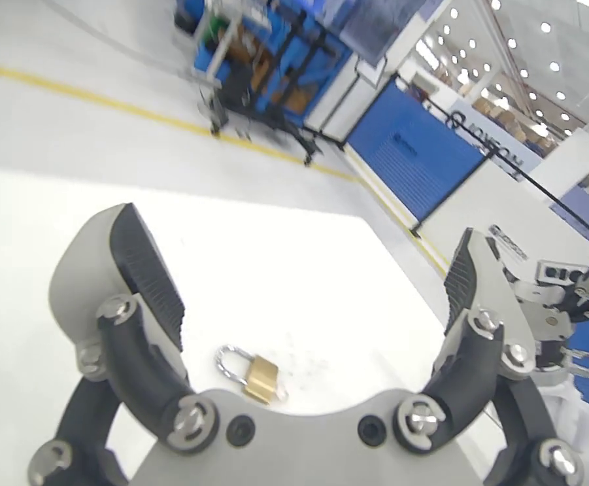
| more distant: the point at (x=174, y=90) or the point at (x=6, y=195) | The point at (x=174, y=90) |
| closest between the point at (x=40, y=105) and the point at (x=259, y=180) | The point at (x=40, y=105) |
| Euclidean distance the point at (x=391, y=209) to the point at (x=40, y=105) | 3.21 meters |
| spatial distance the point at (x=242, y=120) to the point at (x=213, y=369) | 2.84 meters |
| viewer distance to the point at (x=391, y=209) | 3.61 meters |
| the point at (x=242, y=120) depth | 2.85 meters |
| distance from the point at (x=6, y=195) to the point at (x=174, y=90) | 2.56 meters |
| the point at (x=213, y=369) depth | 0.35 meters |
